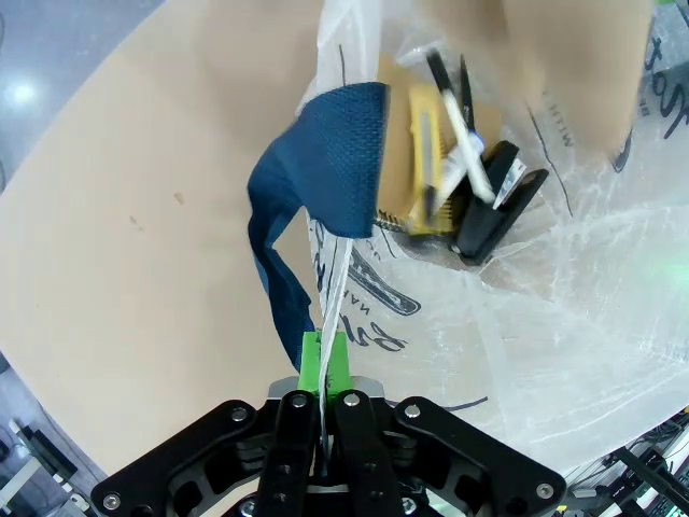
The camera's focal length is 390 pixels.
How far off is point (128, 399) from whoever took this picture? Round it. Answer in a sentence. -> Measured from the camera, point (128, 399) is 0.41 m away.
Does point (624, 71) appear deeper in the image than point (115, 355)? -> no
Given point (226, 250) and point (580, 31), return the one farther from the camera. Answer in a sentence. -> Comparing point (226, 250) with point (580, 31), the object at greater depth is point (226, 250).
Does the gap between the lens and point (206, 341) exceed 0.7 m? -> no
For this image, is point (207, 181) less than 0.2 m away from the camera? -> no
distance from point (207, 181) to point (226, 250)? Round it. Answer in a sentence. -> Point (207, 181) and point (226, 250) sit about 0.07 m from each other.
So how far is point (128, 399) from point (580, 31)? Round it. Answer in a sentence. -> Going straight from point (128, 399) to point (580, 31) covers 0.57 m.
